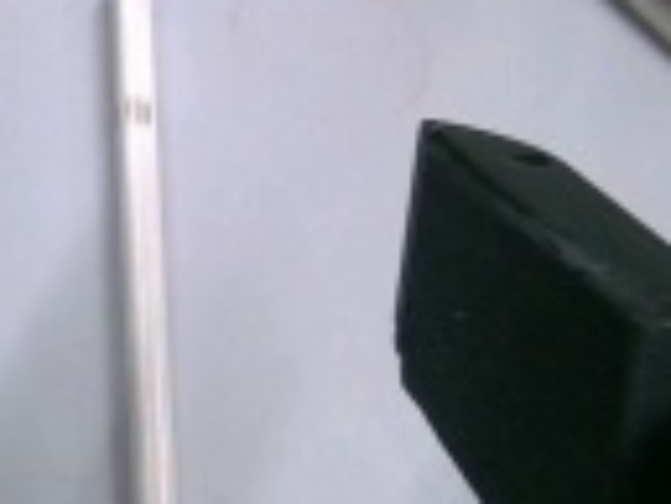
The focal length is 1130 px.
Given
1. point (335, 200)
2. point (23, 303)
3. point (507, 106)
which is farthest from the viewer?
point (507, 106)

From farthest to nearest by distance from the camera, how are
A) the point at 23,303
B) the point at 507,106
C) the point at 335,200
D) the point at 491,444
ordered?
the point at 507,106 → the point at 335,200 → the point at 23,303 → the point at 491,444

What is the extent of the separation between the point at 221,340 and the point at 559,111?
0.088 meters

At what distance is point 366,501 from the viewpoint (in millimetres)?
183

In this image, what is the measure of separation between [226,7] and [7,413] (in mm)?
95

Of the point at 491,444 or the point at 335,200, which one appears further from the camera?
the point at 335,200

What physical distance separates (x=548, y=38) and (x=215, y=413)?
112mm

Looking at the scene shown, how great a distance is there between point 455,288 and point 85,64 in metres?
0.127

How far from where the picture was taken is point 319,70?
0.730 ft

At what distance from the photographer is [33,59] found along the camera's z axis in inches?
8.00

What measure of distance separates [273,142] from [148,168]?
0.025 meters

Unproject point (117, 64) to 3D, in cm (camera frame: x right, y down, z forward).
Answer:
(-4.0, -3.5, 20.7)

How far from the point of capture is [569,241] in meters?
0.085

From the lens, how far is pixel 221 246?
0.197 metres

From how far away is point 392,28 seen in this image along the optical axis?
0.767ft

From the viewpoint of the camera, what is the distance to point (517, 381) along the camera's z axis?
0.091m

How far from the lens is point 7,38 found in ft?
0.667

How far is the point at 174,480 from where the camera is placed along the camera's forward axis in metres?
0.174

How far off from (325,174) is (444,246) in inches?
4.46

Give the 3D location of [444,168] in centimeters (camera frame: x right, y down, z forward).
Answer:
(0.8, -0.7, 9.7)

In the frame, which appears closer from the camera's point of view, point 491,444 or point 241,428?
point 491,444

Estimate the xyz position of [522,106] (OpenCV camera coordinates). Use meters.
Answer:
(0.035, -0.029, 0.233)
